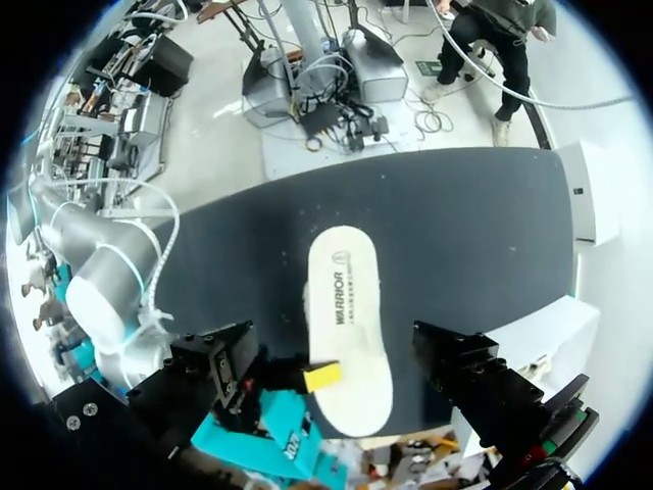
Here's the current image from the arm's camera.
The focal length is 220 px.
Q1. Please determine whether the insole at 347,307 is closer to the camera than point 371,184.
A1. Yes

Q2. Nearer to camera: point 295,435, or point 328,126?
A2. Point 295,435

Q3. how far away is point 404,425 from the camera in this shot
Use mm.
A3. 406 mm

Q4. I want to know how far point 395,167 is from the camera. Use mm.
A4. 345 mm

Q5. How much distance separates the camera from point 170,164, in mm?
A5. 1245 mm

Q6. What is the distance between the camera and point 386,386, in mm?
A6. 193 mm

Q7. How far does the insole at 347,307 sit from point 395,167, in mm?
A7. 263 mm

